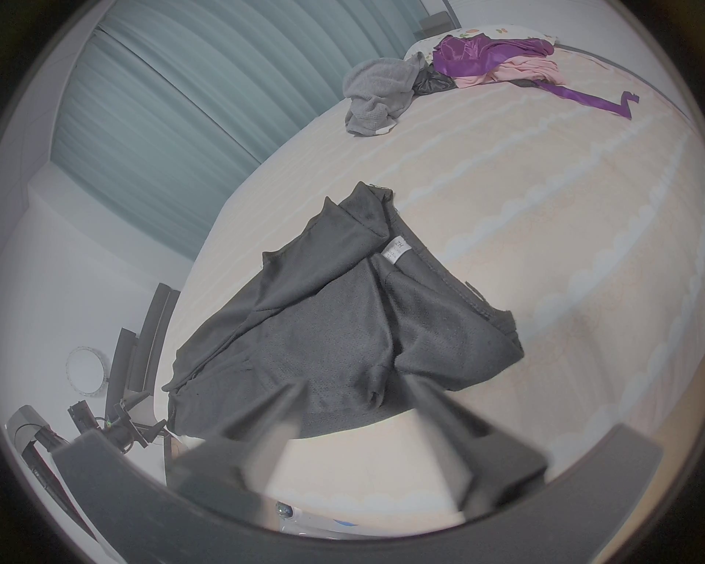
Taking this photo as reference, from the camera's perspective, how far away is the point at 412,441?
9.1 centimetres

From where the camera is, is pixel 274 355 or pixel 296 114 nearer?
pixel 274 355

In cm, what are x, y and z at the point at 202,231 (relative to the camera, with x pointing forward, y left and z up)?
(172.8, 165.7, 54.3)

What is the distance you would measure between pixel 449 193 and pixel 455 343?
139mm

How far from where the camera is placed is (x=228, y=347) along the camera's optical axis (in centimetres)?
23.7

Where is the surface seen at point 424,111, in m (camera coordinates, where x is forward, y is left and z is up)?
(0.264, -0.132, 0.313)

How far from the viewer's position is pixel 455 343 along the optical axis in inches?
3.90

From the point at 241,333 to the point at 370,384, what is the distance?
20.0 centimetres

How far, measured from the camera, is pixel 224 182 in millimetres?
1355

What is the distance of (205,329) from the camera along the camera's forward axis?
31.1 cm

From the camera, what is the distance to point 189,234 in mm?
1719

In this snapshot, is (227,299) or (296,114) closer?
(227,299)

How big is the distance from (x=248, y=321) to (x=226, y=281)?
219 mm

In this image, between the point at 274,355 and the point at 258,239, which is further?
the point at 258,239

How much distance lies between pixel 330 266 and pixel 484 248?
0.14 meters

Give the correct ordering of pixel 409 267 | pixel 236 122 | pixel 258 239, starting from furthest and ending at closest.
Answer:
pixel 236 122
pixel 258 239
pixel 409 267

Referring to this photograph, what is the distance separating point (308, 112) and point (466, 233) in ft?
5.02

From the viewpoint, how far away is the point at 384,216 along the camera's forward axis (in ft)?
0.61

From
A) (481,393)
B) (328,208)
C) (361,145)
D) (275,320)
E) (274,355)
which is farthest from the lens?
(361,145)

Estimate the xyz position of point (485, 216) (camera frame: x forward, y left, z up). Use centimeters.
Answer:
(13.1, -10.9, 5.2)

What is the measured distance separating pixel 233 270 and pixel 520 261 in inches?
18.27

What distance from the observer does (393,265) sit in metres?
0.15

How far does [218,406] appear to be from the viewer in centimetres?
19.1
